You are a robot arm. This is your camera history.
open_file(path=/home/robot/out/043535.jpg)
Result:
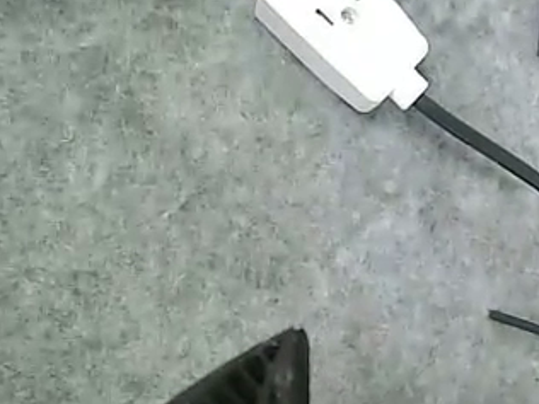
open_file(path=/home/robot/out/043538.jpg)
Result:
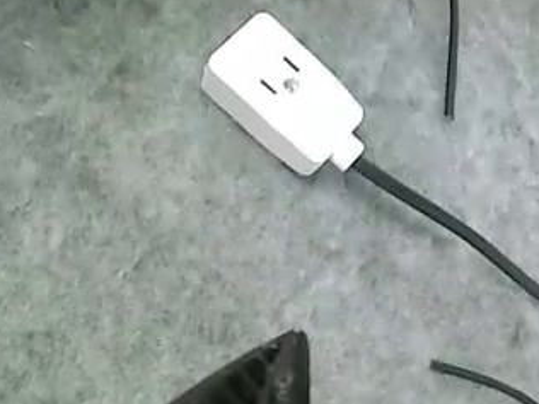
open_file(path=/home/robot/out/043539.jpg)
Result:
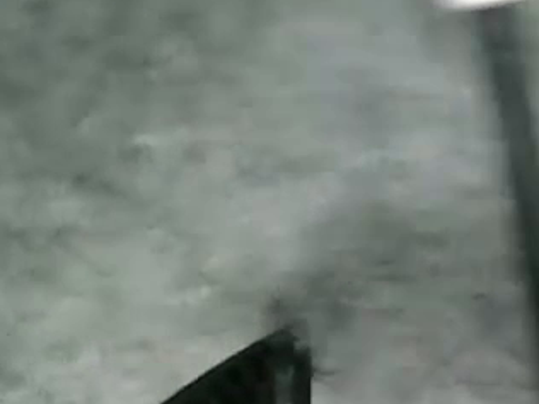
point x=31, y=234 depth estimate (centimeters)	10.8
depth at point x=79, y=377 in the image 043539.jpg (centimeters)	12.5
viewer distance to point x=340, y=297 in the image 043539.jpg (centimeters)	10.6
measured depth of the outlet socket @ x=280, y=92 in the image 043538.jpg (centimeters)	25.6
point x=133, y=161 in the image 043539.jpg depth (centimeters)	9.8
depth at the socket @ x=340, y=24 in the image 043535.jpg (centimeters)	23.4
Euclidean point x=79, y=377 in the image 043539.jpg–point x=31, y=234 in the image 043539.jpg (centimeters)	2.8
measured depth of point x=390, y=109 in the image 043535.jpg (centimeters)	25.9
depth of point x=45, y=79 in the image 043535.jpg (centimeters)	22.8
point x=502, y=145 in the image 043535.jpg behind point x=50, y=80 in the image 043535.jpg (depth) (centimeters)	4.2
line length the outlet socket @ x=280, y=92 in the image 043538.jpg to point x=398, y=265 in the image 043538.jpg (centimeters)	7.9
